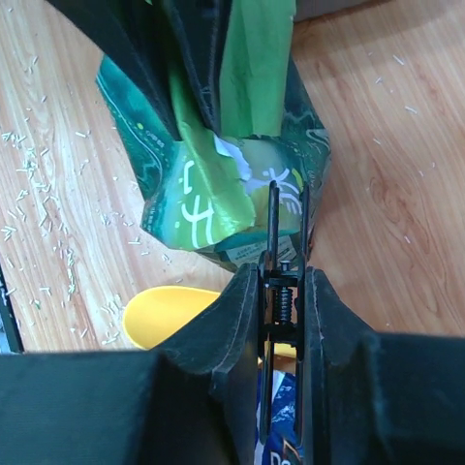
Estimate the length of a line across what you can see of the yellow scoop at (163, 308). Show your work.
Real span ≈ 6.1 cm
Endpoints: (127, 334), (191, 288)
Span in the image = √((191 - 127)² + (334 - 288)²) = 79 px
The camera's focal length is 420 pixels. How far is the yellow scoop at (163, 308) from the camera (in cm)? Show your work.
Depth = focal length × real span / span in the image = 420 × 6.1 / 79 = 32.4 cm
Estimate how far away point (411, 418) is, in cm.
3.1
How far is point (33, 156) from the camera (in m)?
0.407
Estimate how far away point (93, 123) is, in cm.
40.7
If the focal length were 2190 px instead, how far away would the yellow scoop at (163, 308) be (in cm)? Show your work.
Depth = focal length × real span / span in the image = 2190 × 6.1 / 79 = 169.1 cm
